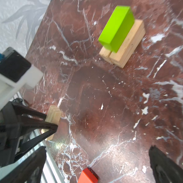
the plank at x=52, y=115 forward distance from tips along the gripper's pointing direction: 4.0in
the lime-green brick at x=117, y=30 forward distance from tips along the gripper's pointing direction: 5.0in
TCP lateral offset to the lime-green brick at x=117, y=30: right: 1.4in
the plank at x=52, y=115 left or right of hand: left
